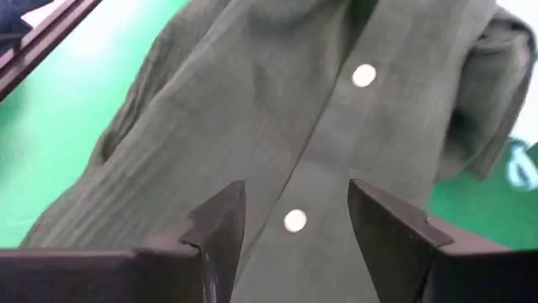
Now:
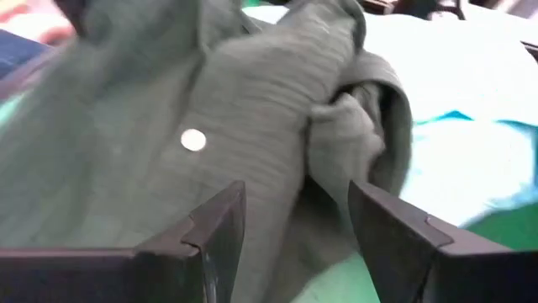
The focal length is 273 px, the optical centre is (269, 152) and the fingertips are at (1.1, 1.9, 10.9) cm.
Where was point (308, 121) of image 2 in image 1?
[469, 56]
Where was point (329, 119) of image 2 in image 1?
[495, 52]
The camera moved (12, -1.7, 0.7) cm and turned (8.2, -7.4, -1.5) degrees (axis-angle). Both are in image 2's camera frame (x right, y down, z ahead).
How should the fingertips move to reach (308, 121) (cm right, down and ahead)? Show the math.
In image 1: (469, 56)
Lens distortion: small
With the camera's turn undone = (469, 56) rotated by (-8.2, 7.4, 1.5) degrees = (521, 96)
Disparity in x = 521 - 308 = 213 px
Pixels from centre = 521 - 269 = 252 px
Depth = (focal length * move right - pixels from centre * move ahead) / disparity = (273 * 12 - 252 * 0.7) / 213 = (3276 - 176.4) / 213 = 3099.6 / 213 = 14.6 cm
Right of the camera = (x - centre x) * depth / focal length = (308 - 269) * 14.6 / 273 = 2.1 cm
Down from the camera = (y - centre y) * depth / focal length = (121 - 152) * 14.6 / 273 = -1.7 cm
From the fingertips = (right, down, depth) - fingertips = (2.1, -1.7, 14.6) - (1.1, 1.9, 10.9) = (1.0, -3.6, 3.7) cm
Between the fingers? no
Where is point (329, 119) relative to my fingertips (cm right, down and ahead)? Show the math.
In image 1: (495, 52)
Lens distortion: small
With the camera's turn undone = (495, 52) rotated by (-8.2, 7.4, 1.5) degrees = (552, 92)
Disparity in x = 552 - 329 = 223 px
Pixels from centre = 552 - 269 = 283 px
Depth = (focal length * move right - pixels from centre * move ahead) / disparity = (273 * 12 - 283 * 0.7) / 223 = (3276 - 198.1) / 223 = 3077.9 / 223 = 13.8 cm
Right of the camera = (x - centre x) * depth / focal length = (329 - 269) * 13.8 / 273 = 3.0 cm
Down from the camera = (y - centre y) * depth / focal length = (119 - 152) * 13.8 / 273 = -1.7 cm
From the fingertips = (right, down, depth) - fingertips = (3.0, -1.7, 13.8) - (1.1, 1.9, 10.9) = (1.9, -3.6, 2.9) cm
Between the fingers? no
